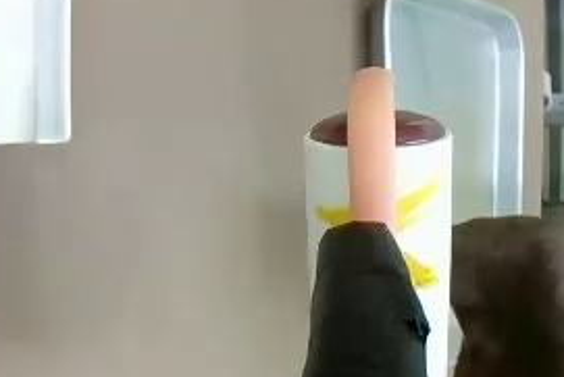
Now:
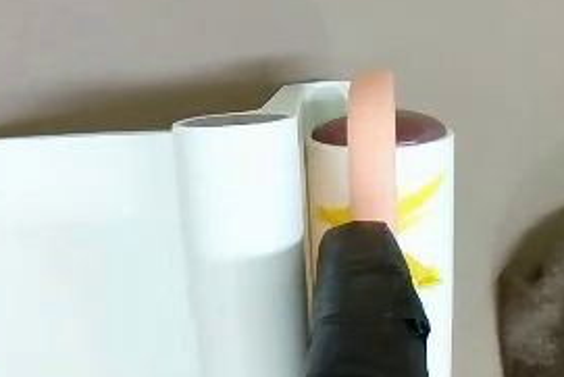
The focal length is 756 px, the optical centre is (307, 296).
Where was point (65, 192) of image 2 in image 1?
out of view
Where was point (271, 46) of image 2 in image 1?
out of view
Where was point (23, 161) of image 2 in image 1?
out of view
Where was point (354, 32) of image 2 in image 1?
out of view
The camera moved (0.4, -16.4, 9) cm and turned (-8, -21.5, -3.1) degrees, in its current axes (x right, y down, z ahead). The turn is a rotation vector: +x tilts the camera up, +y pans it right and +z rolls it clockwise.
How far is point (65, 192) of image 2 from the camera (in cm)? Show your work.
Same point in image 1: out of view, so can't triangulate
Depth ≈ 18.1 cm
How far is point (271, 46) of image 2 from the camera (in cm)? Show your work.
Same point in image 1: out of view, so can't triangulate
Depth ≈ 24.2 cm
